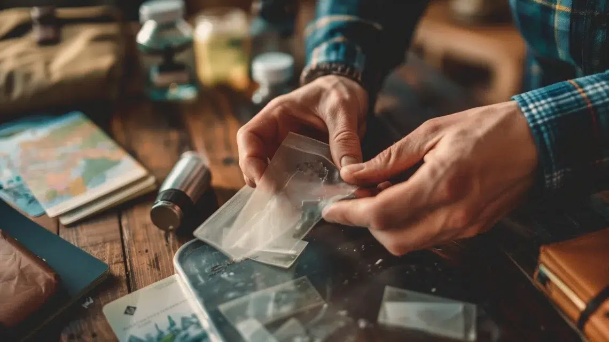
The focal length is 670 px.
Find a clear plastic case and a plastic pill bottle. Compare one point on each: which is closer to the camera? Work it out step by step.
Clear plastic case: at (278, 206), depth ≈ 64.8 cm
Plastic pill bottle: at (272, 77), depth ≈ 87.1 cm
Compare the depths: 64.8 < 87.1
Answer: clear plastic case
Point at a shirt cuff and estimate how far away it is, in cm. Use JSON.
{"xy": [335, 61], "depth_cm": 79.8}
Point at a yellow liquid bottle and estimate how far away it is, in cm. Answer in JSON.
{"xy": [222, 48], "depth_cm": 97.1}
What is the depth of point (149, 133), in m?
0.851
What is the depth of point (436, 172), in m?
0.585
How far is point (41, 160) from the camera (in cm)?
77.9
